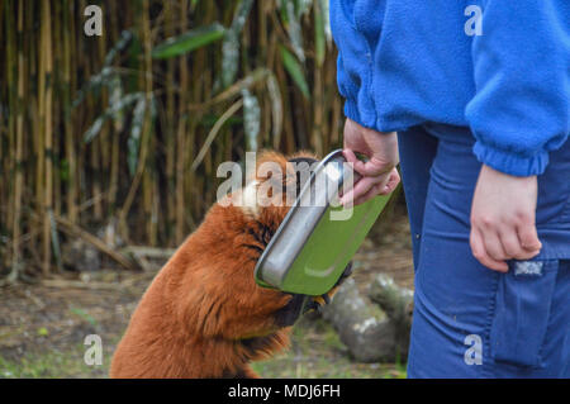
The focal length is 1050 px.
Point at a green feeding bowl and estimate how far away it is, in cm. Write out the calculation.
Pixel: (318, 233)
Opposite edges: (283, 290), (355, 174)
Size in the image = √((355 − 283)² + (290 − 174)²) = 137 px
Real size ≈ 17.5 cm
Depth = focal length × real size / size in the image = 1050 × 17.5 / 137 = 134.1 cm
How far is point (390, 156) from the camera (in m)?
1.332
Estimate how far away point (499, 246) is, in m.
1.130
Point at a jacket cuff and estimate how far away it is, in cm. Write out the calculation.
Pixel: (511, 161)
Opposite edges: (474, 152), (545, 167)
Size in the image = √((545 − 474)² + (167 − 152)²) = 73 px
Real size ≈ 7.6 cm
Depth = focal length × real size / size in the image = 1050 × 7.6 / 73 = 109.3 cm
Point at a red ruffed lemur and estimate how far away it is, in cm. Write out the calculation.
Pixel: (217, 294)
Opposite edges: (153, 378), (313, 157)
Size in the image = √((313 − 153)² + (378 − 157)²) = 273 px
Real size ≈ 41.9 cm
Depth = focal length × real size / size in the image = 1050 × 41.9 / 273 = 161.2 cm
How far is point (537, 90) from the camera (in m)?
1.088
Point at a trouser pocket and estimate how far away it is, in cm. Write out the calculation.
Pixel: (523, 312)
Opposite edges: (511, 362), (535, 261)
Size in the image = √((535 − 511)² + (362 − 261)²) = 104 px
Real size ≈ 11.4 cm
Depth = focal length × real size / size in the image = 1050 × 11.4 / 104 = 115.1 cm
